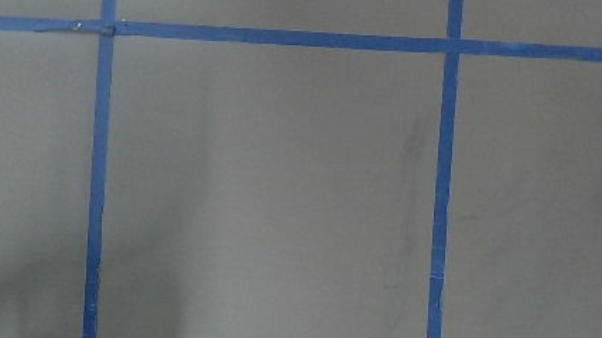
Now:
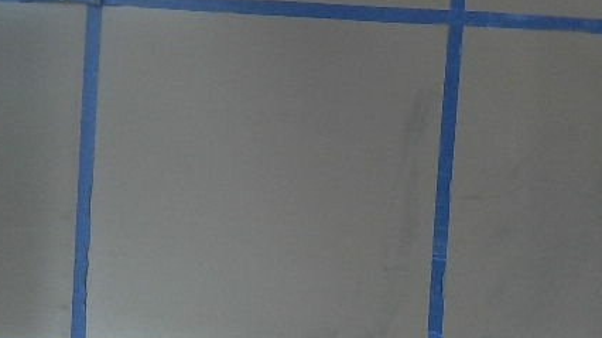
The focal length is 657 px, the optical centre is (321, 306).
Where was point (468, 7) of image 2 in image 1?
[464, 36]
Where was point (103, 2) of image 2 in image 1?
[115, 31]
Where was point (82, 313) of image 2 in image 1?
[93, 329]
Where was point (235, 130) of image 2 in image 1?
[240, 154]
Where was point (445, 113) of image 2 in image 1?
[442, 137]
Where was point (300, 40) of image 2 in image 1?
[303, 67]
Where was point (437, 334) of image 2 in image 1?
out of view
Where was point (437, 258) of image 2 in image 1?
[435, 276]
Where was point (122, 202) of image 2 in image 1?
[131, 223]
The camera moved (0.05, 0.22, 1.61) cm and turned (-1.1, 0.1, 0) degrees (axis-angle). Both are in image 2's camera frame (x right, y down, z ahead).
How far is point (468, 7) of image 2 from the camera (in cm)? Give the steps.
Same point in image 1: (464, 36)
Lens distortion: small
Corrected for the turn = (464, 36) rotated by (1.1, -0.1, 0) degrees = (464, 21)
Shift in y = 21 - 7 = 14 px
Pixels from centre = 21 - 306 = -285 px
Depth = (focal length * move down - pixels from centre * move ahead) / shift = (657 * 0.22 - (-285) * 1.61) / 14 = (144.54 - (-458.85)) / 14 = 603.39 / 14 = 43.1 cm
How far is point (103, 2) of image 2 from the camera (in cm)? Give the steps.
Same point in image 1: (115, 31)
Lens distortion: small
Corrected for the turn = (115, 31) rotated by (1.1, -0.1, 0) degrees = (112, 16)
Shift in y = 16 - 2 = 14 px
Pixels from centre = 16 - 306 = -290 px
Depth = (focal length * move down - pixels from centre * move ahead) / shift = (657 * 0.22 - (-290) * 1.61) / 14 = (144.54 - (-466.9)) / 14 = 611.44 / 14 = 43.7 cm
